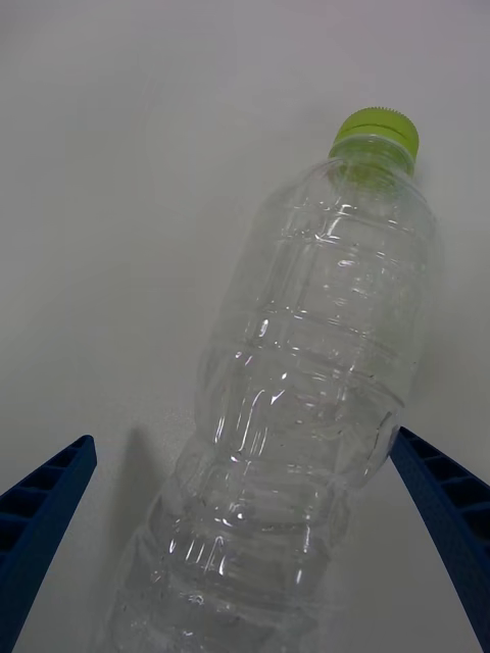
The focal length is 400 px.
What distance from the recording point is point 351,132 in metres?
0.142

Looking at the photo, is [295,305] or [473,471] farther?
[473,471]

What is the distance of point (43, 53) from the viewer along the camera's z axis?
0.759 feet

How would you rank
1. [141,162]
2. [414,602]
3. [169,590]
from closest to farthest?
[169,590], [414,602], [141,162]

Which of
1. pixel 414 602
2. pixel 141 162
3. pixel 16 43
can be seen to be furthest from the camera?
pixel 16 43

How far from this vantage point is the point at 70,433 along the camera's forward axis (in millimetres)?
165

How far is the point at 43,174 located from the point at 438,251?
0.195 meters

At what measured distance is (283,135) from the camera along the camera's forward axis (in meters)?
0.196

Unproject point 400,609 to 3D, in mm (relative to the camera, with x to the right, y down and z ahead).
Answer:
(54, 95, 134)

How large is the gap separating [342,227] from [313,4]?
0.599ft

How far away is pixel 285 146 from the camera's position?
19.4cm

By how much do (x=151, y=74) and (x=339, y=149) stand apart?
135mm

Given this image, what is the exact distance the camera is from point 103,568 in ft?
0.487

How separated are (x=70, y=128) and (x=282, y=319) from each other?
180 mm

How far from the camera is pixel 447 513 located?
0.098 meters

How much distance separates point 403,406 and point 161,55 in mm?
221

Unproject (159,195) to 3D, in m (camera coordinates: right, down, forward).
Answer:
(-0.039, -0.065, 0.194)

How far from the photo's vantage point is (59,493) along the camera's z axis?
0.107 metres

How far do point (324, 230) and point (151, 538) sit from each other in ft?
0.316

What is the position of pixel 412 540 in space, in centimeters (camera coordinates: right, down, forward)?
(6.1, 7.4, 14.0)

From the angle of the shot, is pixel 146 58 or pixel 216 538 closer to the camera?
pixel 216 538

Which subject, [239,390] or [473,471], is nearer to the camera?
[239,390]

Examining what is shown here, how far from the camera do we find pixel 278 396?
0.105m
